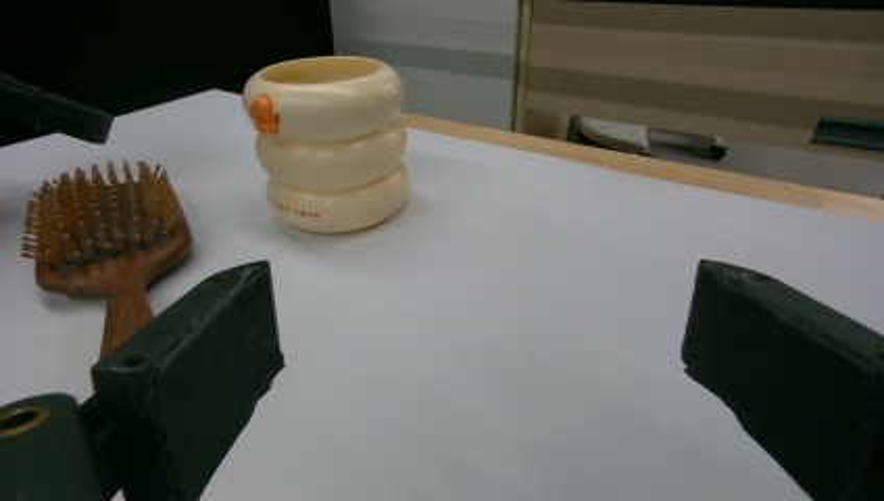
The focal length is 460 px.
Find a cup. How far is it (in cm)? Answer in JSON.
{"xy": [326, 140], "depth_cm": 27.5}
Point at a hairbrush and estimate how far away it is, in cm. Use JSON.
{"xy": [107, 234], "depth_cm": 27.1}
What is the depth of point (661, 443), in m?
0.177
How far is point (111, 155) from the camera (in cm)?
44.1
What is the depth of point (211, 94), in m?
0.619
